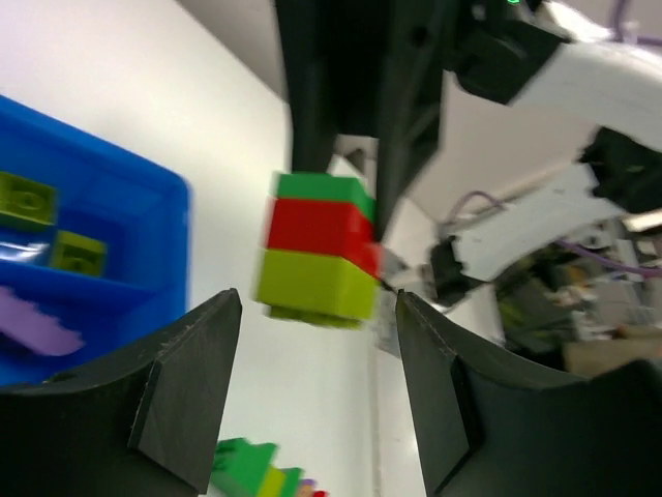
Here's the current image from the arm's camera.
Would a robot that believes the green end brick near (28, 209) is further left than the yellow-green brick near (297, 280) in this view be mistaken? no
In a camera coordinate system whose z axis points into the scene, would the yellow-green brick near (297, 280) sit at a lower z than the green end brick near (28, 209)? yes
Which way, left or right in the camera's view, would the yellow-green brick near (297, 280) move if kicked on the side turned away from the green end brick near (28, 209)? left
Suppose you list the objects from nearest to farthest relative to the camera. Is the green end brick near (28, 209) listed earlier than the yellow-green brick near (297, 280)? no
